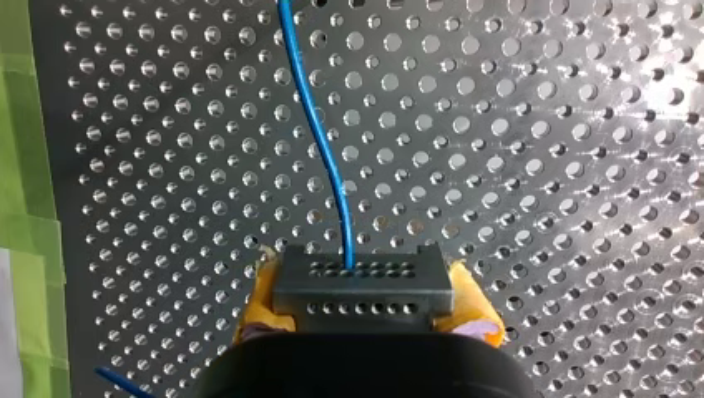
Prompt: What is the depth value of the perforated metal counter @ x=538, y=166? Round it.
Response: 27 centimeters.

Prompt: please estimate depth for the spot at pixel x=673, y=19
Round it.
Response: 24 centimeters.

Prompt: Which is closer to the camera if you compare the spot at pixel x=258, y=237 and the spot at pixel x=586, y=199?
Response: The spot at pixel x=586, y=199.

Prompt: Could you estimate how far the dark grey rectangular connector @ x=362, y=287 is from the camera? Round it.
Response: 13 centimeters.

